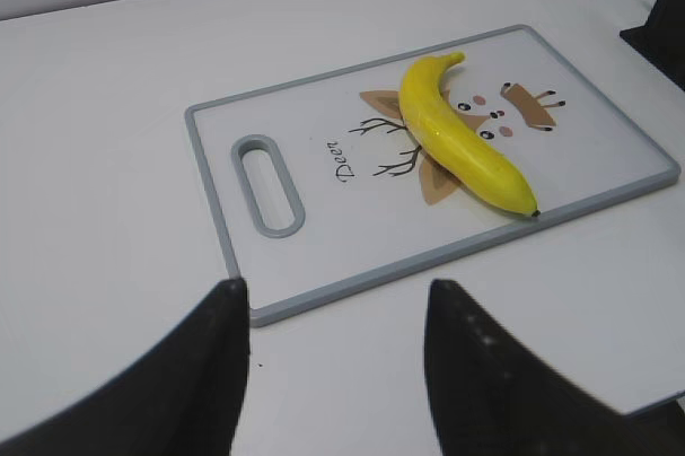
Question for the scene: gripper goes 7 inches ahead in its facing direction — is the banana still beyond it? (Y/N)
Y
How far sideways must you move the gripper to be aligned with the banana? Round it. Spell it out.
three inches right
